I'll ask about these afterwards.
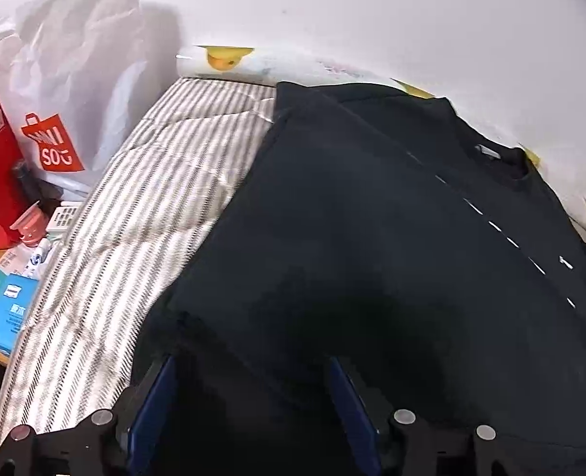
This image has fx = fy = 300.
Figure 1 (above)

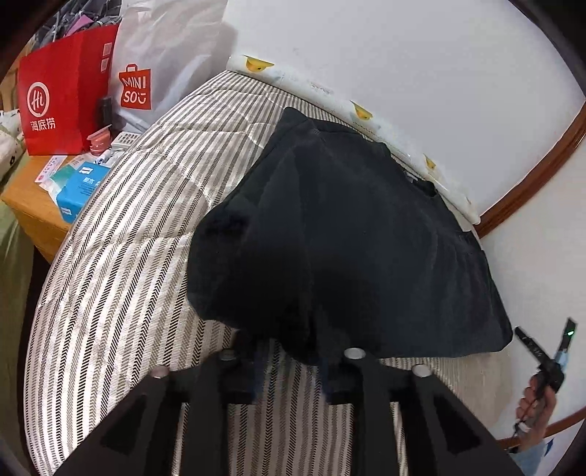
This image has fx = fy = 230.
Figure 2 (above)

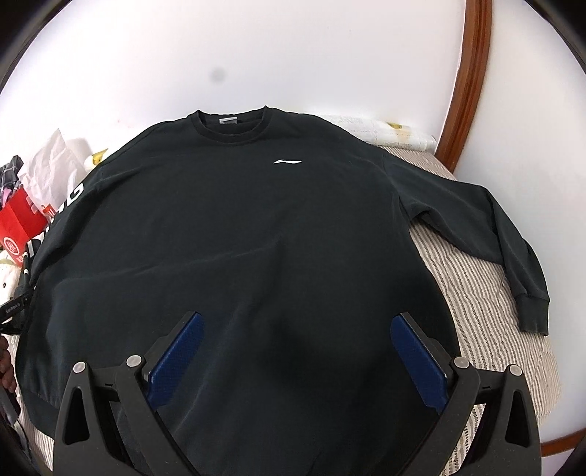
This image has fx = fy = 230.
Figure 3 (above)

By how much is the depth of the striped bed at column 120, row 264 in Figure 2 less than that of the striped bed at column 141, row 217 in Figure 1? 6 cm.
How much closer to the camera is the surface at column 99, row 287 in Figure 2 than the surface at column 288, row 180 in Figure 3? 21 cm.
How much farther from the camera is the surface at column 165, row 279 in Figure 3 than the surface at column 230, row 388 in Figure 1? 9 cm.
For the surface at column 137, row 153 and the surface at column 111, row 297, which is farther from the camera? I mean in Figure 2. The surface at column 137, row 153.
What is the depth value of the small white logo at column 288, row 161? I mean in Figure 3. 35 cm.
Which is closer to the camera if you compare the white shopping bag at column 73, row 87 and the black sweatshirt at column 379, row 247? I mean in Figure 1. The black sweatshirt.
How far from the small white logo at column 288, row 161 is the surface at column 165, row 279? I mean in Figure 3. 26 cm.
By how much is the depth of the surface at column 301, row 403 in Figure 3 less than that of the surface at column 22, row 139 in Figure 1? 13 cm.
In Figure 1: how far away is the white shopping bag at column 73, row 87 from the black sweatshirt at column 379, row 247 33 cm.
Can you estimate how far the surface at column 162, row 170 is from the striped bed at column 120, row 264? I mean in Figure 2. 9 cm.
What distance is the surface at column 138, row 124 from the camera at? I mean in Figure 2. 32 cm.
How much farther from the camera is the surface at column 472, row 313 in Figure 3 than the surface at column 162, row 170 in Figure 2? 3 cm.
